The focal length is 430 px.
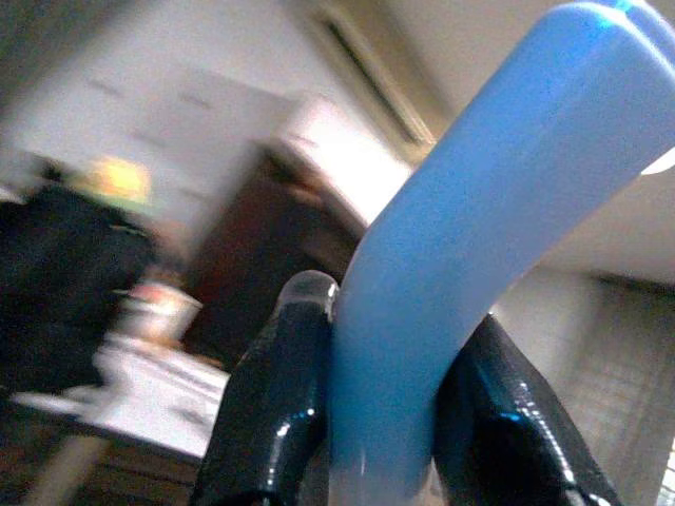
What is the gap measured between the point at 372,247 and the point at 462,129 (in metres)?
0.022

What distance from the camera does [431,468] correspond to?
0.252 ft

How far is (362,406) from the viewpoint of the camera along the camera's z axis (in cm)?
6.8

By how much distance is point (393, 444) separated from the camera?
0.228ft

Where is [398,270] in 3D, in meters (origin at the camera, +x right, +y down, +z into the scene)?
(0.009, 0.003, 0.061)

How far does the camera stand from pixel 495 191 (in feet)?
0.189

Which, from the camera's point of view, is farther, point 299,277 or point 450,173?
point 299,277

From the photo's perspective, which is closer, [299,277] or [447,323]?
[447,323]

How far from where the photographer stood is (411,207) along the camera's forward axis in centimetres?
6.2

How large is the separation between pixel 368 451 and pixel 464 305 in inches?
1.19

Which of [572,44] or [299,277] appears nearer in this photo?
[572,44]

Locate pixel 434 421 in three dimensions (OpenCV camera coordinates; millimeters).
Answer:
(16, 28, 70)

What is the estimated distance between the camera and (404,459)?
7.1 cm

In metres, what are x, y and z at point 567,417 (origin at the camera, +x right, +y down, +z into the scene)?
(0.032, 0.024, 0.059)

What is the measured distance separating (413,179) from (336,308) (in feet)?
0.080

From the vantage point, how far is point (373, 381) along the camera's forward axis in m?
0.066

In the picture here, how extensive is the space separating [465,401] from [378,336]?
15mm

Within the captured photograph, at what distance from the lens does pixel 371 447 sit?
70mm

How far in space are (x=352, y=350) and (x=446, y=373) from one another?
0.050ft

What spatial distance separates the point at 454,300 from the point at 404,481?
35 millimetres

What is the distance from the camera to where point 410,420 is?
0.222ft
